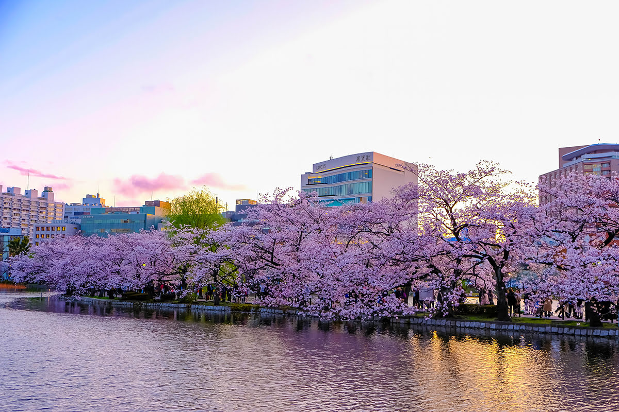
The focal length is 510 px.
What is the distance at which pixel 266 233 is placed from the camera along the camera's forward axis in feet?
165

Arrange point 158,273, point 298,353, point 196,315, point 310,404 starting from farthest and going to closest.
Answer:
point 158,273
point 196,315
point 298,353
point 310,404

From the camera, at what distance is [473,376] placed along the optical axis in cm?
1998

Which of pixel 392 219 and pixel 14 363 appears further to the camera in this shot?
pixel 392 219

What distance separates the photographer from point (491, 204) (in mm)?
36688

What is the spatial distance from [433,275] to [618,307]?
12.4m

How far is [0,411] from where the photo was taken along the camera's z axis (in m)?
14.4

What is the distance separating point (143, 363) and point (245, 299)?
35624 mm

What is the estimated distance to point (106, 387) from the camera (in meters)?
17.5

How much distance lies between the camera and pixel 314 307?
42.2m

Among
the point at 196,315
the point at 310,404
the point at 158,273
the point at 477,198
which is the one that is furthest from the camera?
the point at 158,273

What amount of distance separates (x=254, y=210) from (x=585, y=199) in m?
29.2

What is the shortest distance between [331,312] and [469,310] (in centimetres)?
1118

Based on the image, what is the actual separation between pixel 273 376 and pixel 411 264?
877 inches

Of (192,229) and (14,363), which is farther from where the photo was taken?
(192,229)

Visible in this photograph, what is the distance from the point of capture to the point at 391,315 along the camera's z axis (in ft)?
124

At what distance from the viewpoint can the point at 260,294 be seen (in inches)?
2002

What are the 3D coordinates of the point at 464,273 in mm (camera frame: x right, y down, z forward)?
(11758, 5146, 38938)

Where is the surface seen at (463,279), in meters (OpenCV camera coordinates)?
(12.70, 6.11, 42.34)

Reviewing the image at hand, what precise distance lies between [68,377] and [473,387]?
14.8 meters

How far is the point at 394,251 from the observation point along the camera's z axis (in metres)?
37.8

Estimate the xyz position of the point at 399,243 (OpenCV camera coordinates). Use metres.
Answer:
(6.58, 2.77, 37.50)

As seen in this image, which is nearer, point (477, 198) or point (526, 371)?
point (526, 371)
